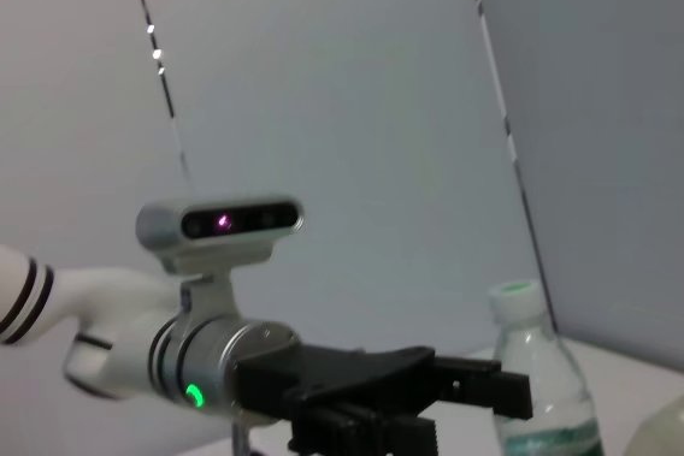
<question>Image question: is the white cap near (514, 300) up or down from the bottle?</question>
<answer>up</answer>
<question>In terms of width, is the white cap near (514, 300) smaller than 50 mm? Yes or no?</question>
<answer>yes</answer>
